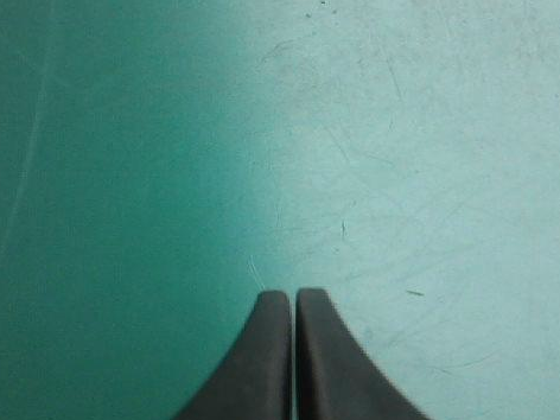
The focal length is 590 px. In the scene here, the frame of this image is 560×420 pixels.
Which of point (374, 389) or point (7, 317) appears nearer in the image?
point (374, 389)

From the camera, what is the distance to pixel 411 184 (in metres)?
0.33

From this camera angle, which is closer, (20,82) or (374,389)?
(374,389)

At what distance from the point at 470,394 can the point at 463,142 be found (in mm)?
134

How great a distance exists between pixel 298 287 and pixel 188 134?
10.8 cm

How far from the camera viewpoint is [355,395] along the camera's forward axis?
8.0 centimetres

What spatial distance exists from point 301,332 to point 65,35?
31.9 centimetres

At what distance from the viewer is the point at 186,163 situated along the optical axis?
0.33m

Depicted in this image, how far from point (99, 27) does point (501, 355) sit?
0.967 ft

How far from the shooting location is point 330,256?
316 millimetres

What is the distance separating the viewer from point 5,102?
0.35 metres

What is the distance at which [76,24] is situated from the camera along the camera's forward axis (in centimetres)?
36.0

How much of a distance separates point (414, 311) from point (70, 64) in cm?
24.5

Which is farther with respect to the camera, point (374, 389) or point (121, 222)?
point (121, 222)

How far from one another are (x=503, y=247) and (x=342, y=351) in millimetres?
248

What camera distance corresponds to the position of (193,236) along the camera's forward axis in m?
0.32

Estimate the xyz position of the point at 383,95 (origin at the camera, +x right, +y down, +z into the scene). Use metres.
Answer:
(0.061, -0.067, 0.340)

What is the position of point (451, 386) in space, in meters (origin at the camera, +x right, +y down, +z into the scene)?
(0.085, 0.087, 0.297)

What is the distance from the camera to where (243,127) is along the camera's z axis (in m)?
0.34

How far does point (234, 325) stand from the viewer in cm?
30.9

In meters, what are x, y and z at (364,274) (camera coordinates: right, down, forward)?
(0.045, 0.034, 0.313)
